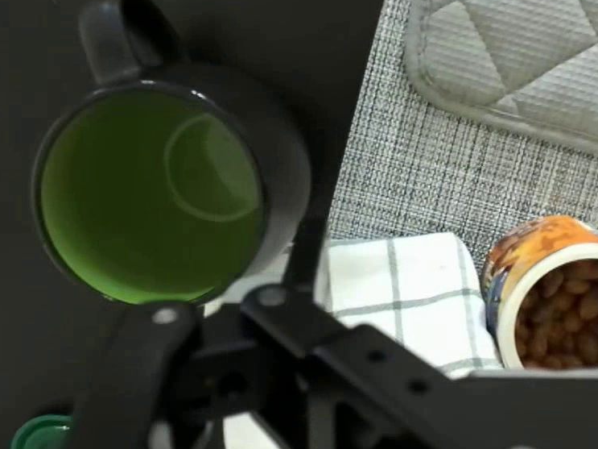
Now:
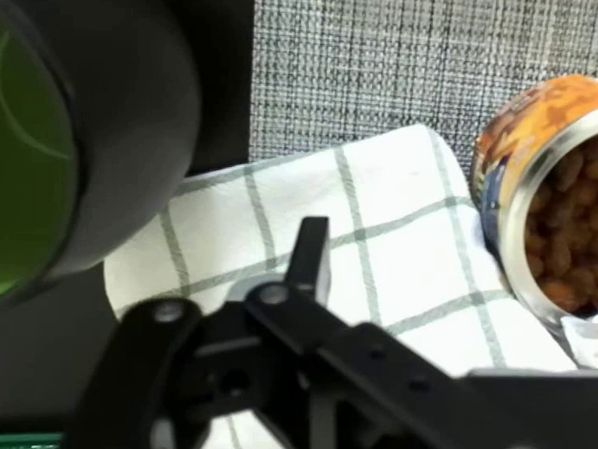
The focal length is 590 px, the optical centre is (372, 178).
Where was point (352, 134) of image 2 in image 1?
[400, 231]
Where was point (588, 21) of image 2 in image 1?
[579, 180]
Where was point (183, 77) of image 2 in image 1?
[306, 179]
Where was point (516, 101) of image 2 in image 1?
[521, 228]
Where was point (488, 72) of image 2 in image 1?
[504, 203]
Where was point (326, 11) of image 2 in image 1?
[397, 144]
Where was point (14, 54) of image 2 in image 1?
[183, 140]
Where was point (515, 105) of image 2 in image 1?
[520, 230]
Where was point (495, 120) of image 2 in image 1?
[504, 238]
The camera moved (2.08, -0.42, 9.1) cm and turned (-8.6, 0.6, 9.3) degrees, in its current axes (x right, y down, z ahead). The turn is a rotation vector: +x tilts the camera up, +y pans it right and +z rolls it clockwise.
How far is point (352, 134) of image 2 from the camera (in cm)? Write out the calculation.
Match in image 1: (400, 231)
Lens distortion: small
Without the rotation = (400, 231) rotated by (8.6, -0.6, -9.3) degrees = (395, 138)
Shift in x = 395 - 352 = 43 px
Pixels from centre = 395 - 372 = 23 px
Depth = (focal length * move right - pixels from centre * move ahead) / shift = (590 * 2.08 - 23 * 9.1) / 43 = (1227.2 - 209.3) / 43 = 1017.9 / 43 = 23.7 cm
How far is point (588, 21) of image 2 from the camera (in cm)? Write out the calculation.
Match in image 1: (579, 180)
Lens distortion: small
Without the rotation = (579, 180) rotated by (8.6, -0.6, -9.3) degrees = (566, 58)
Shift in y = 58 - 21 = 37 px
Pixels from centre = 58 - 178 = -120 px
Depth = (focal length * move down - pixels from centre * move ahead) / shift = (590 * (-0.42) - (-120) * 9.1) / 37 = (-247.8 - (-1092)) / 37 = 844.2 / 37 = 22.8 cm
